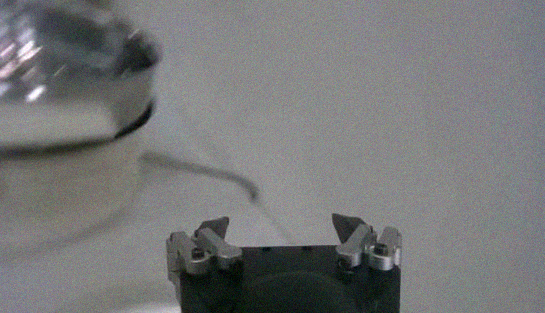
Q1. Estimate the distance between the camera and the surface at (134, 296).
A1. 33.1 centimetres

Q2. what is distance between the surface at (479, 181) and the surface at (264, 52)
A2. 37.2 centimetres

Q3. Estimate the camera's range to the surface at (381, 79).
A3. 39.9 centimetres

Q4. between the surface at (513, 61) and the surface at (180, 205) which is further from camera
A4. the surface at (180, 205)

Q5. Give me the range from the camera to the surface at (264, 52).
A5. 47.0 centimetres

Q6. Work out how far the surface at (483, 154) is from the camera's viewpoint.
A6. 36.1 centimetres

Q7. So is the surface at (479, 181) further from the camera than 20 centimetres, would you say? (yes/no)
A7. yes

